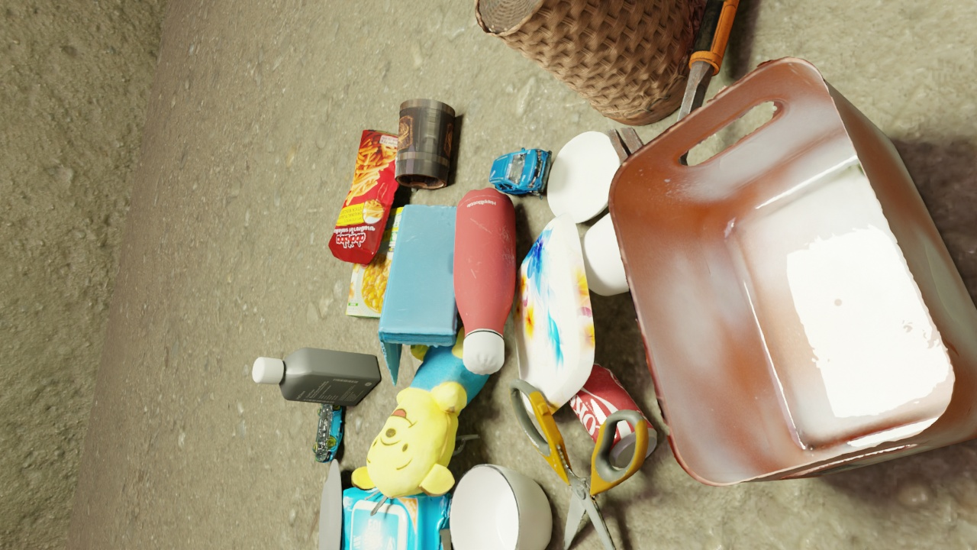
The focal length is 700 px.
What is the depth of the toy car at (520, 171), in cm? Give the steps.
Edges: (490, 172), (548, 171)
Physical size parallel to the image plane ≈ 7.0 cm
Size in pixels = √((548 - 490)² + (172 - 171)²) = 58 px
Distance from the camera = focal length · physical size / size in pixels = 700 · 7.0 / 58 = 84.5 cm
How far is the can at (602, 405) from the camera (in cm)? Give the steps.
Edges: (590, 374), (650, 454)
Physical size parallel to the image plane ≈ 9.8 cm
Size in pixels = √((650 - 590)² + (454 - 374)²) = 100 px
Distance from the camera = focal length · physical size / size in pixels = 700 · 9.8 / 100 = 68.6 cm
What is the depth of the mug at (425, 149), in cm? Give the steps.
Edges: (428, 98), (421, 188)
Physical size parallel to the image plane ≈ 13.0 cm
Size in pixels = √((428 - 421)² + (188 - 98)²) = 90 px
Distance from the camera = focal length · physical size / size in pixels = 700 · 13.0 / 90 = 101.1 cm
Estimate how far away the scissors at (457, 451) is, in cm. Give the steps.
Edges: (370, 514), (472, 434)
Physical size parallel to the image plane ≈ 16.1 cm
Size in pixels = √((472 - 370)² + (514 - 434)²) = 130 px
Distance from the camera = focal length · physical size / size in pixels = 700 · 16.1 / 130 = 86.7 cm
